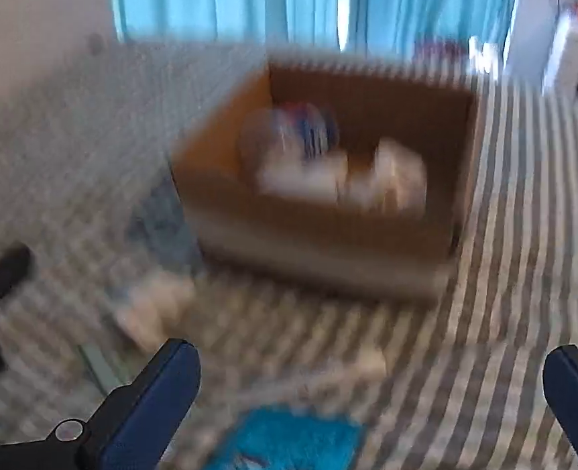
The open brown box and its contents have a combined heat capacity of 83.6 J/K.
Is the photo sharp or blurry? The photo is blurry, with soft edges on most of the objects.
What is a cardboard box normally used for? It is normally used for storing, packing or carrying things.
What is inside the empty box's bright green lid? The box isn't empty and no bright green lid is visible; it is an open brown box with several items in it.
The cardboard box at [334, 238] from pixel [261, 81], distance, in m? 0.20 meters
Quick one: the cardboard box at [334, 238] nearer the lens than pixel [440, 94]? yes
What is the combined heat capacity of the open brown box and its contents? 83.6 J/K
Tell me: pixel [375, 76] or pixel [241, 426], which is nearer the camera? pixel [241, 426]
